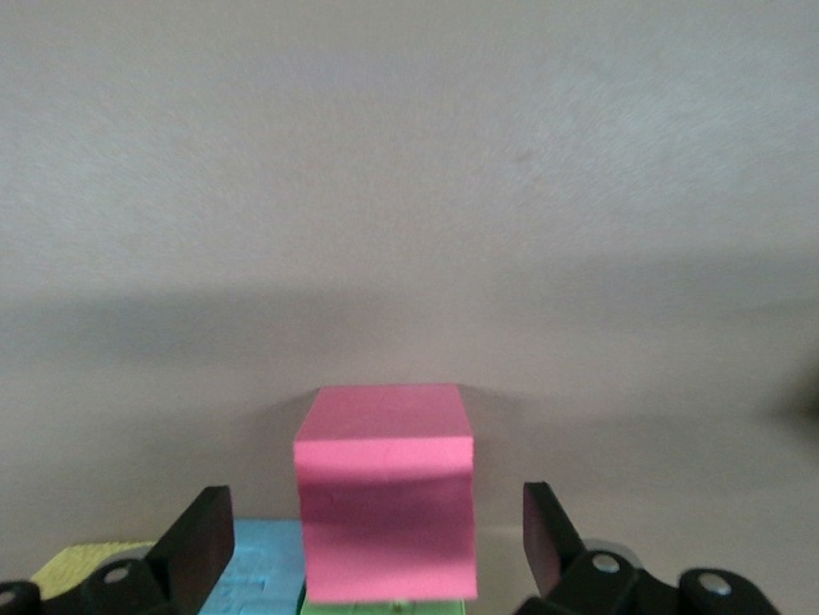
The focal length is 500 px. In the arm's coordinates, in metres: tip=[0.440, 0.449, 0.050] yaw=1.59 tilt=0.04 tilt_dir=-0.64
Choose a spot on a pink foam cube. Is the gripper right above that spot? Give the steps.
Pink foam cube: pixel (385, 488)
Where the gripper would land: (380, 489)
Gap right in the picture ~ 0.002 m
Gap up in the picture ~ 0.000 m
Picture right, in the arm's axes = (cos(yaw), sin(yaw)) = (cos(1.59), sin(1.59)) = (-0.019, 1.000)
Picture up, in the arm's axes = (-sin(yaw), cos(yaw)) = (-1.000, -0.019)
Move = gap right * picture right + gap up * picture up = 0.002 * (-0.019, 1.000) + 0.000 * (-1.000, -0.019) = (0.000, 0.002) m
Target = tip + move = (0.440, 0.449) + (0.000, 0.002) = (0.440, 0.451) m
Distance to move = sqrt(0.000**2 + 0.002**2) = 0.002 m
Lined up (within 0.02 m)? 0.002 < 0.02, so yes
